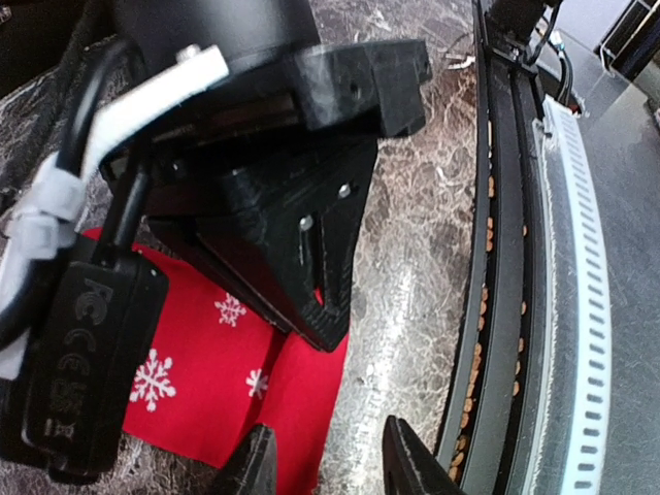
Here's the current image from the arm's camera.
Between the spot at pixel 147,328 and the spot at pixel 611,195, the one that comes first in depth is the spot at pixel 147,328.
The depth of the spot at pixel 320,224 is 0.113 m.
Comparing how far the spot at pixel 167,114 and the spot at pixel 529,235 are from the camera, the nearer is the spot at pixel 167,114.
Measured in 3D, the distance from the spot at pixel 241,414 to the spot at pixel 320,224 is 0.081 m.
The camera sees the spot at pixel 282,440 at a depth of 0.114 m.
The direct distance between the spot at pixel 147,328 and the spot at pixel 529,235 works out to 0.229 m.
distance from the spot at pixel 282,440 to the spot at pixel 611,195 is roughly 0.337 m
